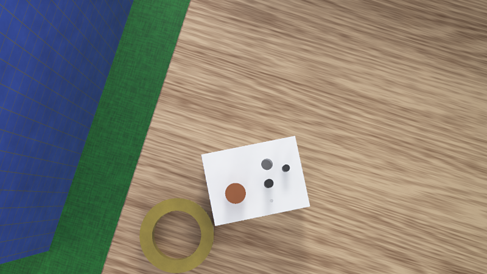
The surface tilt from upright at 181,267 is 90 deg.
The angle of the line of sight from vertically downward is 7 deg.
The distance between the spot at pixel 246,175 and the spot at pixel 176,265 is 0.182m.
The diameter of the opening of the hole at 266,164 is 0.017m.
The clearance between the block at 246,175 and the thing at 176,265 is 0.006m.
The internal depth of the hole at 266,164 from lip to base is 0.026m.
